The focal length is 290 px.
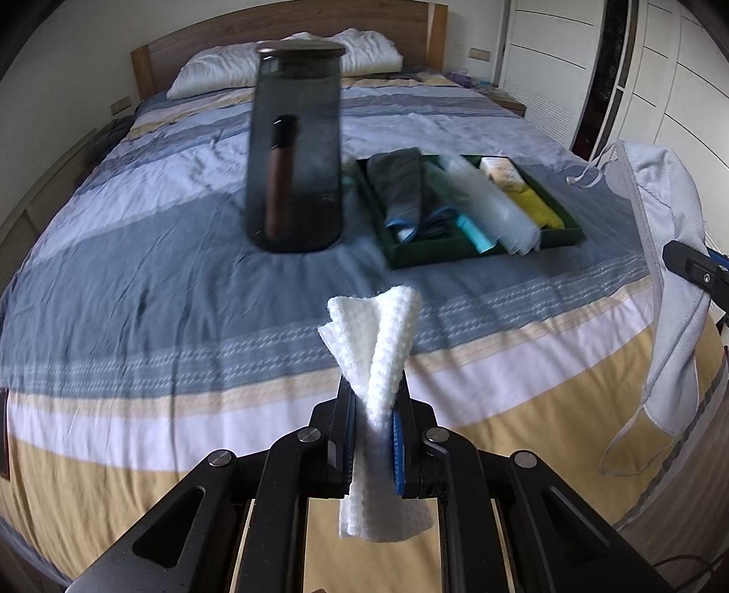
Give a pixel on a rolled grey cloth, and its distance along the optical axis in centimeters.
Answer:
[399, 185], 33.8 centimeters

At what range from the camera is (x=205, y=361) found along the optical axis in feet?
0.797

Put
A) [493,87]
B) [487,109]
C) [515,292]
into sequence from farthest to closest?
[493,87]
[487,109]
[515,292]

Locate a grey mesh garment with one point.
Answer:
[677,317]

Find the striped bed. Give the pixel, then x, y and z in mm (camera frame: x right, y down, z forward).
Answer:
(132, 279), at (-319, -27, 306)

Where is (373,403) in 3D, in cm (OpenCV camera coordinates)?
(0.3, 3.5, 9.1)

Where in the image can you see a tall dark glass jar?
[297, 146]

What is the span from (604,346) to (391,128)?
0.600 metres

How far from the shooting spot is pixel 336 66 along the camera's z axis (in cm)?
20.6

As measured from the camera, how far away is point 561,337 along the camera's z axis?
0.263m

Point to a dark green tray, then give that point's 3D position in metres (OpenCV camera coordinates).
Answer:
[437, 249], at (0.080, -0.051, 0.309)

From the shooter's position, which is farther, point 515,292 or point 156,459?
point 515,292

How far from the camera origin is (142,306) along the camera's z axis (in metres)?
0.279

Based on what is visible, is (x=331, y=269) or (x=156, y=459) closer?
(x=156, y=459)

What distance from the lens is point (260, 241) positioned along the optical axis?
1.085ft

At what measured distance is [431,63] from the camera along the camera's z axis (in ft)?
4.338

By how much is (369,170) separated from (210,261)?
24.6cm

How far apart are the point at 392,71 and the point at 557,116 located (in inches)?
40.41

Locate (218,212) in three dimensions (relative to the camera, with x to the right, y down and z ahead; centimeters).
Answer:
(-22.0, -12.9, 38.7)

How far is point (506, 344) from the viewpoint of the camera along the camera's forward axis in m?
0.260

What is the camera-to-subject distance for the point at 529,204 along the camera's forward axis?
0.377m

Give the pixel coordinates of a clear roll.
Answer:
(485, 201)

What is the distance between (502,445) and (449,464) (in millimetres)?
187
